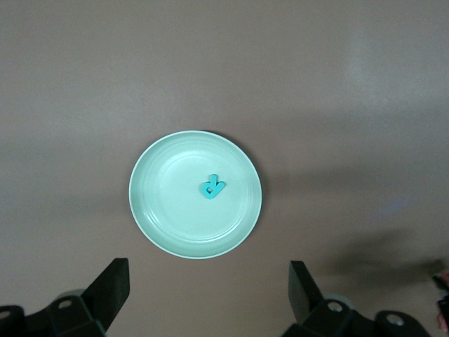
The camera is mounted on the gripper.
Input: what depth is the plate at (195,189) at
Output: 42.6 centimeters
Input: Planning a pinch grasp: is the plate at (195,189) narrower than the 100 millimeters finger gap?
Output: no
